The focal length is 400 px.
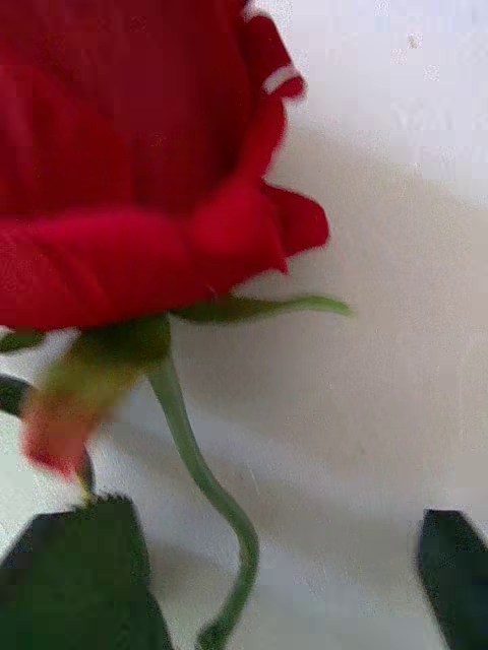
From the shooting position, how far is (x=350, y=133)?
0.101 m

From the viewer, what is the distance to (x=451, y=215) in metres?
0.102

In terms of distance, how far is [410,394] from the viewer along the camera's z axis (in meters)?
0.103

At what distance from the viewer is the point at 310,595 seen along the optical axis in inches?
4.08

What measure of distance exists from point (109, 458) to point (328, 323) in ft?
0.216

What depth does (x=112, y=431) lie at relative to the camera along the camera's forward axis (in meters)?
0.102

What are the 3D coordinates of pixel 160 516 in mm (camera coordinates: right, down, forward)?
(-20, 49, 102)

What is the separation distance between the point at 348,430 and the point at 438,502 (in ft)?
0.102

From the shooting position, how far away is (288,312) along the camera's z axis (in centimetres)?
10.2

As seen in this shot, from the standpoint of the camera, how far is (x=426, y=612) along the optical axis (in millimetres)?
104

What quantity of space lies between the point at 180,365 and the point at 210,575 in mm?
56

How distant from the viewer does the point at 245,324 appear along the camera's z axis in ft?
0.334

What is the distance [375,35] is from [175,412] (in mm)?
109

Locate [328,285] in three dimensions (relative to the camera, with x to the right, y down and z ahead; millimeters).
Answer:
(23, -10, 102)

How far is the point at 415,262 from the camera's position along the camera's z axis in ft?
0.335

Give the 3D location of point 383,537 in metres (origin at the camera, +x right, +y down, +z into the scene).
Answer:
(0.038, 0.055, 0.104)

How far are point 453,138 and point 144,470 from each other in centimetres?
11.7

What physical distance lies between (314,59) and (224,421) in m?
0.095
